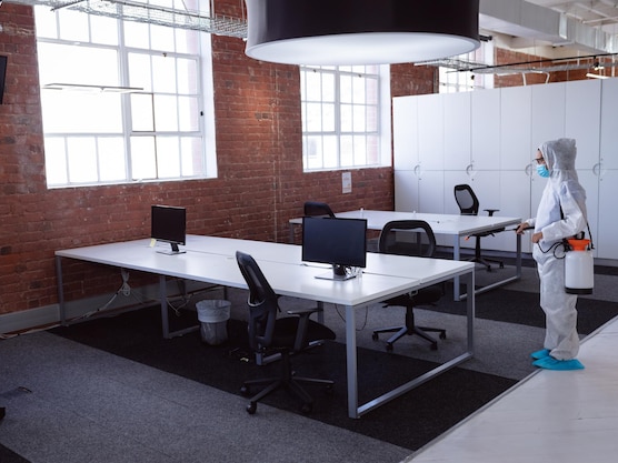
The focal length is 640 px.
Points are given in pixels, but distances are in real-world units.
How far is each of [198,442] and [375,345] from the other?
198 cm

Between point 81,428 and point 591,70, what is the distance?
1392cm

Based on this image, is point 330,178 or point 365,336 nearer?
point 365,336

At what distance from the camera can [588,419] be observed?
3.28 m

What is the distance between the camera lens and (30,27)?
5545mm

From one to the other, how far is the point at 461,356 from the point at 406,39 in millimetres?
3096

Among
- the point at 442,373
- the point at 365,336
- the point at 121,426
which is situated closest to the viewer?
the point at 121,426

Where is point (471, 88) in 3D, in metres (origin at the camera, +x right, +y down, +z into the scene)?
(3.01, -2.66, 11.87)

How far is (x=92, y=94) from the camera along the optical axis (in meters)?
6.18

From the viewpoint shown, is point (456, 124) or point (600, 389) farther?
point (456, 124)

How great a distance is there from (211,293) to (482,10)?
4579 millimetres

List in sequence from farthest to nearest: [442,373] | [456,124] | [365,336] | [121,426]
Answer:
[456,124]
[365,336]
[442,373]
[121,426]

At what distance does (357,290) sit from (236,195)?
12.4ft

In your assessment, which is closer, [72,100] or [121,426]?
[121,426]

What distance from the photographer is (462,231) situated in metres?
6.28

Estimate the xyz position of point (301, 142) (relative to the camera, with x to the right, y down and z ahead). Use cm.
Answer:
(-9, -114, 823)

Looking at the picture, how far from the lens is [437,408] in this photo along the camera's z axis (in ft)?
12.5

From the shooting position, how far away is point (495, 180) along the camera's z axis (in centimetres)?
888

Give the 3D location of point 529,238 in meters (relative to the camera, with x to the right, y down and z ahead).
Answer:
(2.90, 0.09, 8.43)

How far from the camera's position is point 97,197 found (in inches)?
240

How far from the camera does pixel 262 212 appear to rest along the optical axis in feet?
25.3

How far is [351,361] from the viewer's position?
11.9 ft

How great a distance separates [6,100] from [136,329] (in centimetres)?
227
